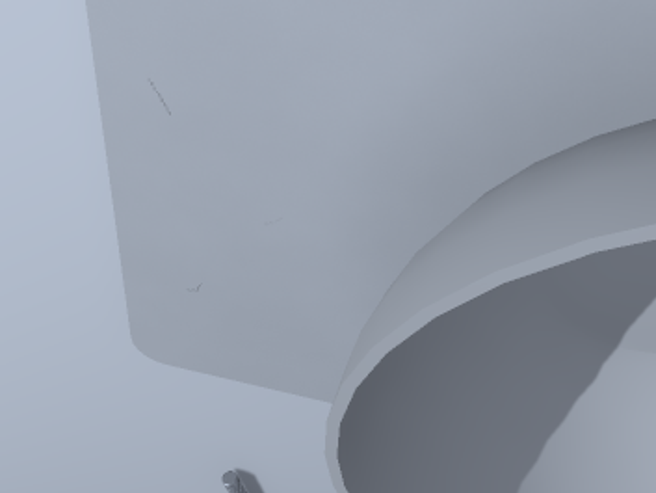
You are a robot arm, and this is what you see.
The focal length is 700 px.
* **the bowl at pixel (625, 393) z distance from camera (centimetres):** 23.5
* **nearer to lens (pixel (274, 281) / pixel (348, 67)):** pixel (348, 67)
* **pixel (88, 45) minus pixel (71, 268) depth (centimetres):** -7.1
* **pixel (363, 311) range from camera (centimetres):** 24.3
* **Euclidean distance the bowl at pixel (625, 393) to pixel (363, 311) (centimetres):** 8.6
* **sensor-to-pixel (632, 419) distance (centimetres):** 23.6
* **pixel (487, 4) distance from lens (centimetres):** 16.2
